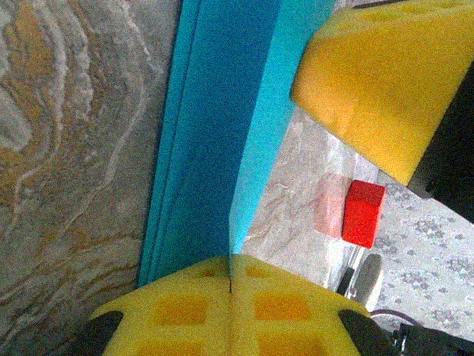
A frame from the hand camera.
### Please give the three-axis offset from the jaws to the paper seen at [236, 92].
right by 0.0 inches, up by 2.0 inches and back by 0.1 inches

